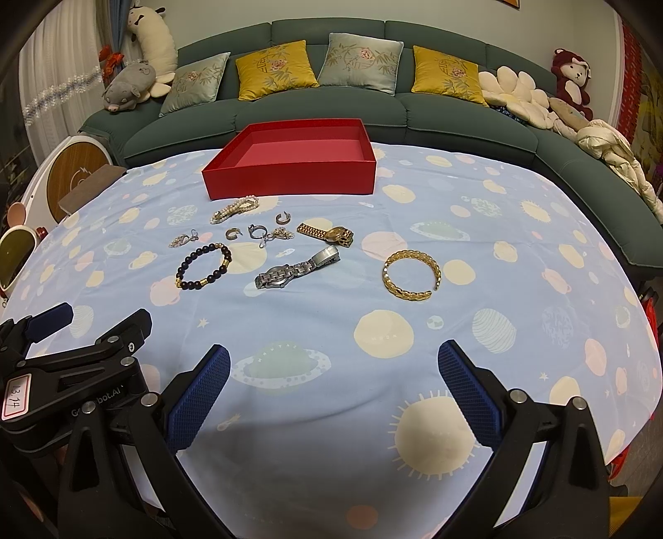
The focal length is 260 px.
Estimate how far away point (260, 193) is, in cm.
33.2
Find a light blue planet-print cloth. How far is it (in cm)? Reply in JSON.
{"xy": [335, 429], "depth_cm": 14.4}
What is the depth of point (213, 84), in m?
1.030
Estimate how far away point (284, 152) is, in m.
0.446
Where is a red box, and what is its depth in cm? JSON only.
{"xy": [293, 156], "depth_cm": 43.4}
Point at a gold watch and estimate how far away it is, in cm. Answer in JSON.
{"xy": [339, 234], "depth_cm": 25.8}
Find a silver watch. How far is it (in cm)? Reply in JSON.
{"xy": [277, 275], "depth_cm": 23.3}
